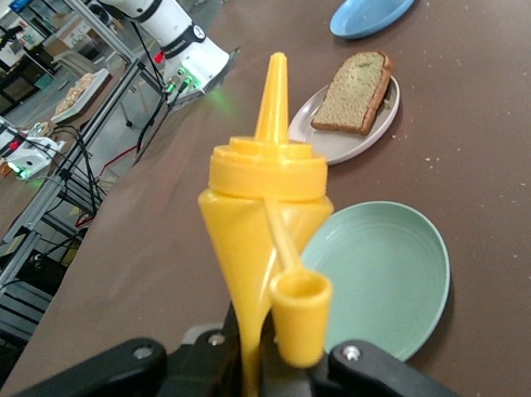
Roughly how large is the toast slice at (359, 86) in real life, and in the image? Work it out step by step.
Actual span ≈ 13.8 cm
Endpoints: (338, 130), (376, 52)
Span in pixels = √((376 - 338)² + (130 - 52)²) = 87 px
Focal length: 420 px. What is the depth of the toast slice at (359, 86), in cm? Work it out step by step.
Depth = focal length × actual span / span in pixels = 420 × 13.8 / 87 = 66.6 cm
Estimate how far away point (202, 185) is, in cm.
80.3
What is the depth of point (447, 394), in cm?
9.4
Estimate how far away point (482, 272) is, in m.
0.382
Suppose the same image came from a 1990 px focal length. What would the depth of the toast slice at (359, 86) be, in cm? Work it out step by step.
Depth = focal length × actual span / span in pixels = 1990 × 13.8 / 87 = 315.7 cm
